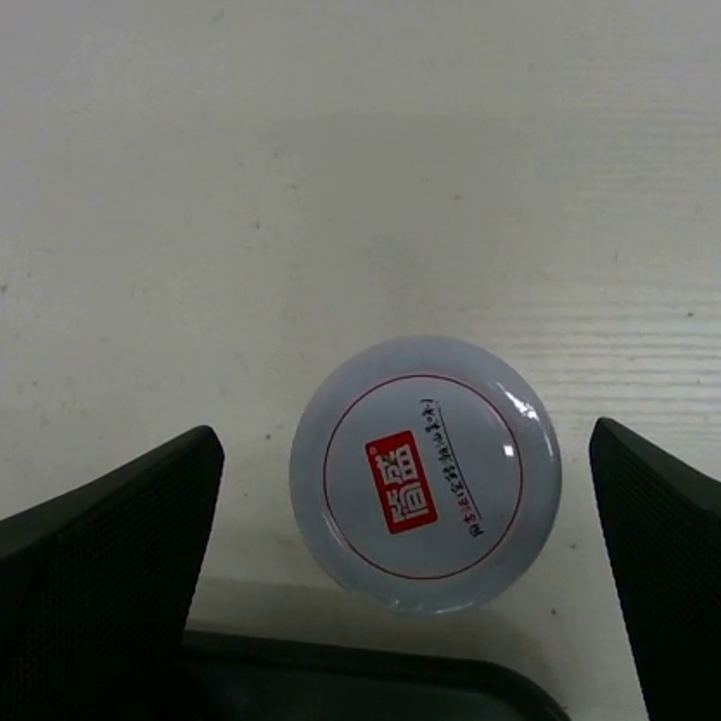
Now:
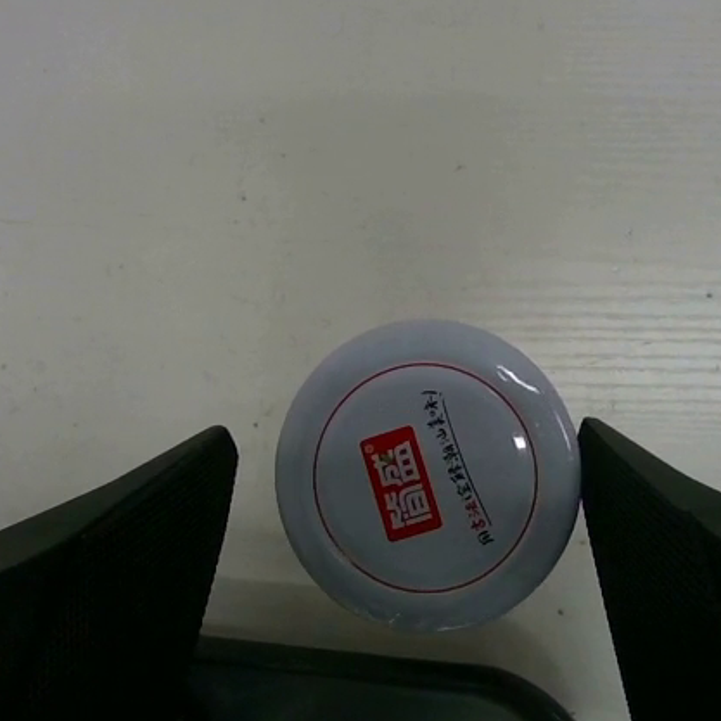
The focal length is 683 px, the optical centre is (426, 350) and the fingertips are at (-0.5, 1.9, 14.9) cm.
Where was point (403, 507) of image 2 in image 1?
[403, 503]
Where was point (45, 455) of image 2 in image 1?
[73, 466]
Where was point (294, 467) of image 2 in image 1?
[306, 469]
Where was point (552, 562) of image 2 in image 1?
[535, 553]
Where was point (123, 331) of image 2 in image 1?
[145, 349]
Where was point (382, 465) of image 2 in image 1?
[385, 466]
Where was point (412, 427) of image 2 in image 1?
[411, 432]
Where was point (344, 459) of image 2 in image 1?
[351, 460]
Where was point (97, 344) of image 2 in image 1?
[121, 362]
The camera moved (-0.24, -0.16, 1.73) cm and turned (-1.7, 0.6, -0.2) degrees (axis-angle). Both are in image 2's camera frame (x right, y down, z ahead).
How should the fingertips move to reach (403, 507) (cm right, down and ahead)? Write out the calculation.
In image 1: (403, 503)
Lens distortion: small
Without the rotation = (403, 503) rotated by (1.7, -0.6, 0.2) degrees = (396, 482)
Disparity in y = 482 - 507 = -25 px
Pixels from centre = 482 - 350 = 132 px
Depth = (focal length * move down - pixels from centre * move ahead) / disparity = (683 * (-0.16) - 132 * 1.73) / (-25) = (-109.28 - 228.36) / (-25) = -337.64 / (-25) = 13.5 cm
Right of the camera = (x - centre x) * depth / focal length = (403 - 426) * 13.5 / 683 = -0.5 cm
Down from the camera = (y - centre y) * depth / focal length = (507 - 350) * 13.5 / 683 = 3.1 cm
Offset = (right, down, depth) - fingertips = (-0.5, 3.1, 13.5) - (-0.5, 1.9, 14.9) = (0.0, 1.2, -1.4) cm
Between the fingers? yes
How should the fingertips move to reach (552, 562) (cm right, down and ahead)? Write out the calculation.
In image 1: (535, 553)
Lens distortion: small
Without the rotation = (535, 553) rotated by (1.7, -0.6, 0.2) degrees = (526, 531)
Disparity in y = 531 - 562 = -31 px
Pixels from centre = 531 - 350 = 181 px
Depth = (focal length * move down - pixels from centre * move ahead) / disparity = (683 * (-0.16) - 181 * 1.73) / (-31) = (-109.28 - 313.13) / (-31) = -422.41 / (-31) = 13.6 cm
Right of the camera = (x - centre x) * depth / focal length = (552 - 426) * 13.6 / 683 = 2.5 cm
Down from the camera = (y - centre y) * depth / focal length = (562 - 350) * 13.6 / 683 = 4.2 cm
Offset = (right, down, depth) - fingertips = (2.5, 4.2, 13.6) - (-0.5, 1.9, 14.9) = (3.0, 2.3, -1.3) cm
Between the fingers? maybe
